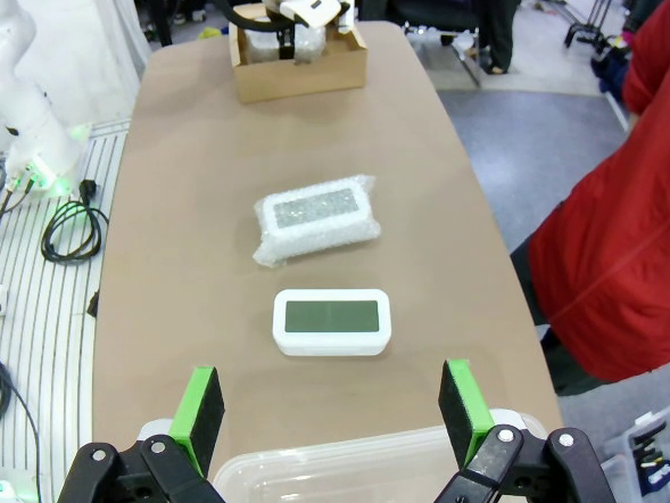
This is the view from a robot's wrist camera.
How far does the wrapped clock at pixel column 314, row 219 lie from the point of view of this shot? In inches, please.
21.0in

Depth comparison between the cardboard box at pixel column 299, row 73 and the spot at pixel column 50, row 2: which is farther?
The spot at pixel column 50, row 2

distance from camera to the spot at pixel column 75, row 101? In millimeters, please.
1710mm

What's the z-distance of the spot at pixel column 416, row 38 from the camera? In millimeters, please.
2488mm

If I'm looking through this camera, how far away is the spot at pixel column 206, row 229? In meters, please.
0.589m

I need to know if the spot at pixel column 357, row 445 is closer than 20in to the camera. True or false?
True

